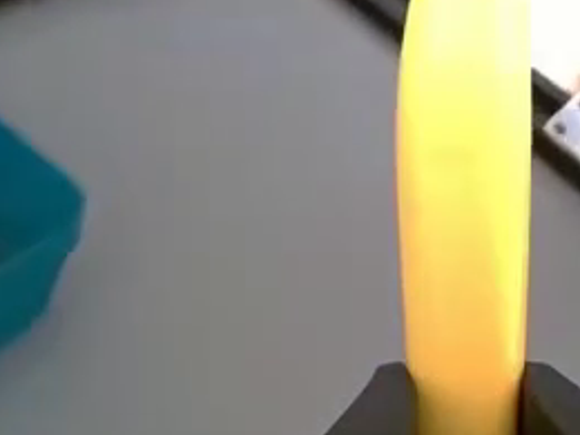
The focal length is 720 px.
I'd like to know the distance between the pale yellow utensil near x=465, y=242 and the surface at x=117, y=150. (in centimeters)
35.7 cm
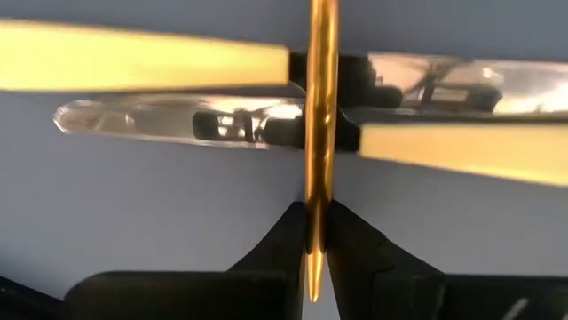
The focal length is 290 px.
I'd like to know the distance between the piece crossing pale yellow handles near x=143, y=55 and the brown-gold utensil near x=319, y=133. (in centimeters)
5.4 cm
